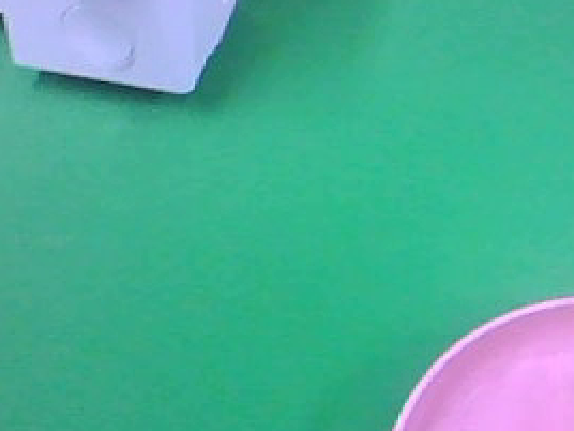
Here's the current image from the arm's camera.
Operator: Find the distance between the point at x=185, y=251 and the camera. Give it in cm. A rough figure will do. Answer in a sentence.
Robot: Measured from the camera, the point at x=185, y=251 is 48 cm away.
Operator: When you look at this photo, can you tell me which of the two, the point at x=249, y=256 or the green table at x=553, y=65, is positioned farther away from the camera that took it? Answer in a sentence.
Robot: As for the point at x=249, y=256 and the green table at x=553, y=65, the farther away is the green table at x=553, y=65.
Operator: Please tell me the depth of the point at x=425, y=172 as seen from the camera. Give it in cm. A rough figure will do. Answer in a sentence.
Robot: The point at x=425, y=172 has a depth from the camera of 51 cm.
Operator: Does the point at x=555, y=1 or the point at x=110, y=31 sit farther from the camera? Answer in a sentence.
Robot: Ranking the point at x=555, y=1 and the point at x=110, y=31 by depth, the farther comes out as the point at x=555, y=1.
Operator: Q: distance between the green table at x=553, y=65 and the point at x=110, y=31 (cm)? A rough figure will do. Answer in a sentence.
Robot: A straight line from the green table at x=553, y=65 to the point at x=110, y=31 would be 23 cm long.
Operator: Need depth of the point at x=249, y=46 from the camera. Give it in cm. A rough figure will do. Answer in a sentence.
Robot: Relative to the camera, the point at x=249, y=46 sits at a depth of 56 cm.
